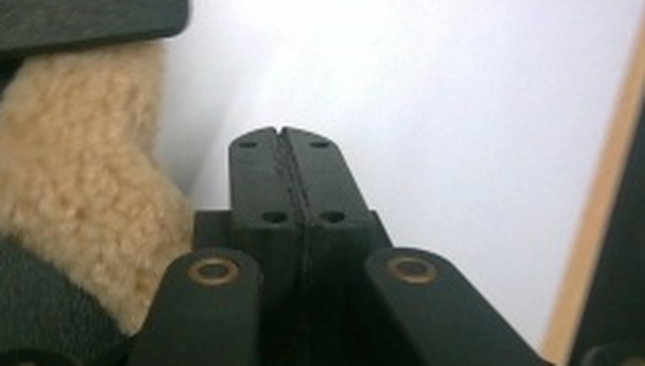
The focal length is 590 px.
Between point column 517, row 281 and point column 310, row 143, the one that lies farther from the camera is point column 517, row 281.
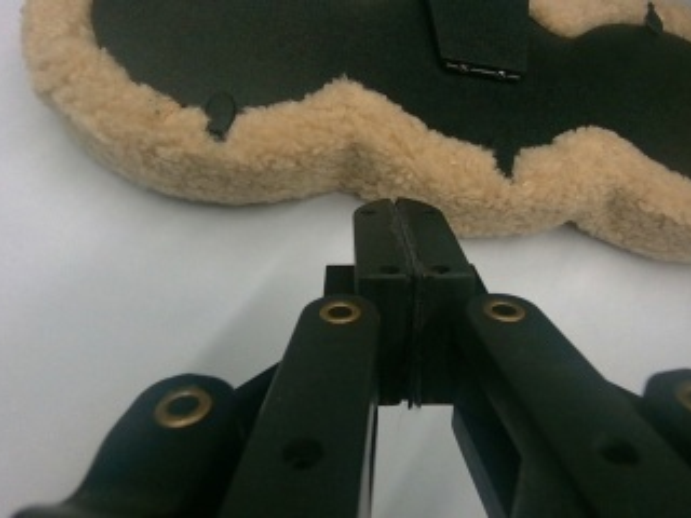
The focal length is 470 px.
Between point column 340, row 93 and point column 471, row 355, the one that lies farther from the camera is point column 340, row 93.
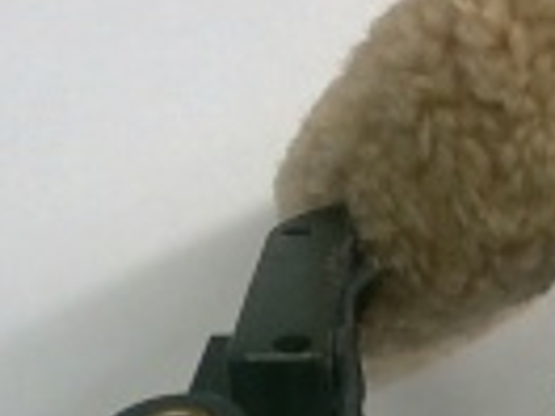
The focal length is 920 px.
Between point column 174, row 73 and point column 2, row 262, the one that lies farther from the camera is point column 174, row 73.
